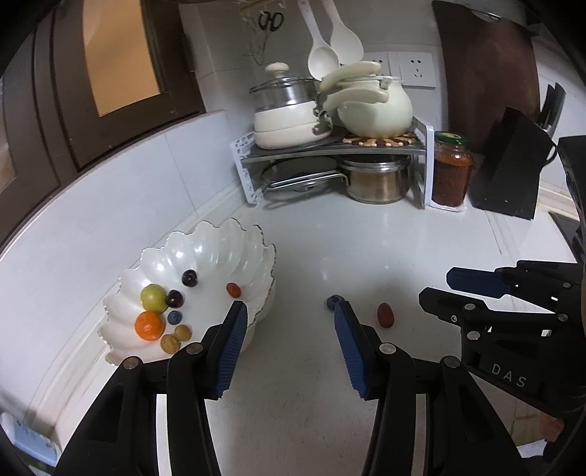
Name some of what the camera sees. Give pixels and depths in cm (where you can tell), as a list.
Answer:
- kettle [373,110]: 32.8 cm
- white scalloped bowl [219,249]: 37.1 cm
- steel pot [377,179]: 40.2 cm
- blueberry [333,302]
- black knife block [512,168]
- red date [386,315]: 23.3 cm

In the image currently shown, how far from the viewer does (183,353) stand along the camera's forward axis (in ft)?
0.231

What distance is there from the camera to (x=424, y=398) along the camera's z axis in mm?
157

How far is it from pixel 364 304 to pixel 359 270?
0.061m

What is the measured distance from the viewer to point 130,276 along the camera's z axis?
12.50 inches

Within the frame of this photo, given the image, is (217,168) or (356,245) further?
(217,168)

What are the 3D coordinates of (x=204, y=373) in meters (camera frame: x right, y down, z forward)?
(-0.031, 0.044, 0.067)

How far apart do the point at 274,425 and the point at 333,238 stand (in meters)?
0.301

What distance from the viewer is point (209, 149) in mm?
458

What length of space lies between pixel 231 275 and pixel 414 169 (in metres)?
0.485

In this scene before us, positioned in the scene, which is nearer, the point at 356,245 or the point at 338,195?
the point at 356,245

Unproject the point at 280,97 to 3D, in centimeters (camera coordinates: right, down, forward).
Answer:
(-1.9, -29.2, 36.5)

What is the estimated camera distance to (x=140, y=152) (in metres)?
0.314

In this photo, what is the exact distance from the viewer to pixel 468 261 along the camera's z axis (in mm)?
271

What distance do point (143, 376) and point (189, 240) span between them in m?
0.350

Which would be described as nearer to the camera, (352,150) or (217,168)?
(352,150)

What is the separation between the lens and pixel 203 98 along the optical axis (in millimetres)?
462

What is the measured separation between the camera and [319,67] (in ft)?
1.165
